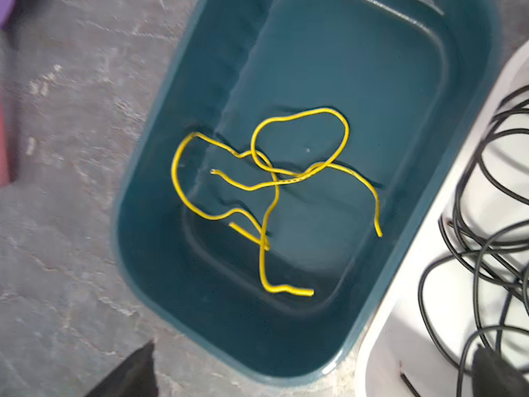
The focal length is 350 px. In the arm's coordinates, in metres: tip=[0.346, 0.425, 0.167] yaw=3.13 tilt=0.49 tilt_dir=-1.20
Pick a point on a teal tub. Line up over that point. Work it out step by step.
Teal tub: pixel (158, 190)
Spot straight below the gripper: (353, 236)
Gap right in the image ≈ -0.131 m
Gap up in the image ≈ 0.032 m
Image right, in the arm's axes = (cos(yaw), sin(yaw)) = (cos(3.13), sin(3.13)) = (-1.000, 0.012)
Image up, in the arm's axes = (-sin(yaw), cos(yaw)) = (-0.012, -1.000)
Move = gap right × image right + gap up × image up = -0.131 × (-1.000, 0.012) + 0.032 × (-0.012, -1.000) = (0.131, -0.034) m
New position = tip + move = (0.346, 0.425) + (0.131, -0.034) = (0.477, 0.391) m
Length of the move = √(0.131² + (-0.034)²) = 0.135 m
Already lined up (within 0.02 m)? 0.135 ≥ 0.02, so no
